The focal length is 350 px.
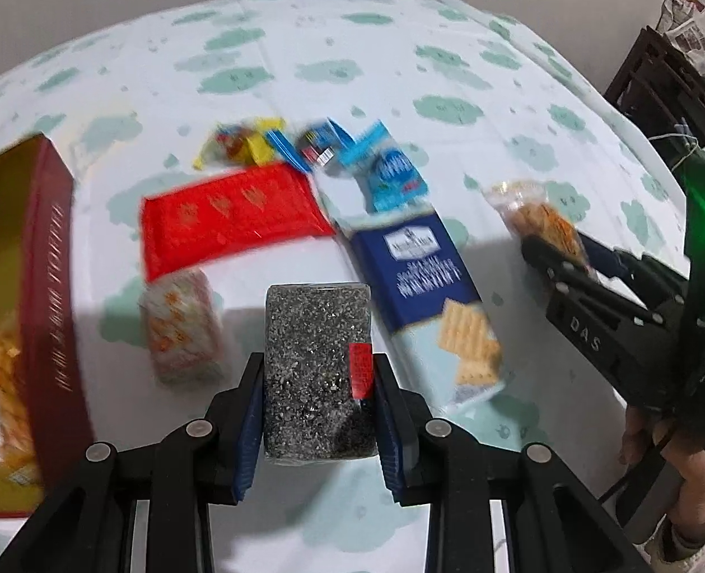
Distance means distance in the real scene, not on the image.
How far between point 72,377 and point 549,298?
0.936 ft

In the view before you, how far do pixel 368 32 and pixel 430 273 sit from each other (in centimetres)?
33.0

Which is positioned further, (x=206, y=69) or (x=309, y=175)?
(x=206, y=69)

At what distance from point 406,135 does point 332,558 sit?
0.907 ft

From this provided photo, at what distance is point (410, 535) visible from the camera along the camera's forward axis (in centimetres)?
13.5

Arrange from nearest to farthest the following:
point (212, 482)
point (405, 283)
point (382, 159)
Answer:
point (212, 482) → point (405, 283) → point (382, 159)

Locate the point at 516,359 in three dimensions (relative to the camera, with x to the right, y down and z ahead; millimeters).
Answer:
(96, 43, 182)

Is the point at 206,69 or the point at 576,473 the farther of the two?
the point at 206,69

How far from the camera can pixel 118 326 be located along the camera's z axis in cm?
15.5

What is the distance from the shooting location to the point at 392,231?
184mm

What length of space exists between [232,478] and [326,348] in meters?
0.056

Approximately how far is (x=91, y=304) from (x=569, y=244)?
30.1 cm

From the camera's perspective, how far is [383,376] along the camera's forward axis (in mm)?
106

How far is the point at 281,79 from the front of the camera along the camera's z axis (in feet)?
0.855

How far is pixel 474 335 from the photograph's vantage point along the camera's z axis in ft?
0.549

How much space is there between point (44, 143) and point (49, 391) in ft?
0.525

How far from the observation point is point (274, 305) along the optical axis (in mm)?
118

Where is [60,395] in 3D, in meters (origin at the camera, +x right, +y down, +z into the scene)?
(-0.134, 0.053, 0.112)

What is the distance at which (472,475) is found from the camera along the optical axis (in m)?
0.066

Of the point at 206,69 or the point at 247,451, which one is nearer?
the point at 247,451

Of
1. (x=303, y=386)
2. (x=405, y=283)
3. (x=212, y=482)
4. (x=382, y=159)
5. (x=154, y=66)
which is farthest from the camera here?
(x=154, y=66)

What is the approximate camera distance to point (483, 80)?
0.316 metres

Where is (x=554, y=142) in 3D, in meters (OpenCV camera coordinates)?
(0.211, -0.143, 0.288)
